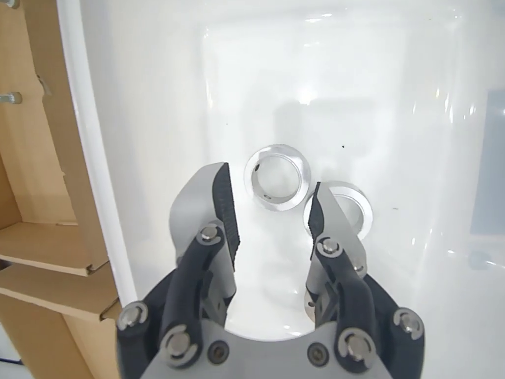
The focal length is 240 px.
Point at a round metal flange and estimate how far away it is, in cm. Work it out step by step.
Pixel: (287, 152)
Opposite edges: (256, 152), (301, 202)
Apparent size = √((301 − 256)² + (202 − 152)²) = 67 px
Physical size ≈ 4.9 cm
Depth = focal length × physical size ÷ apparent size = 240 × 4.9 ÷ 67 = 17.6 cm
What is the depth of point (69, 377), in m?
0.334
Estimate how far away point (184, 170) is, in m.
0.207
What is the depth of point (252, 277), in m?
0.222
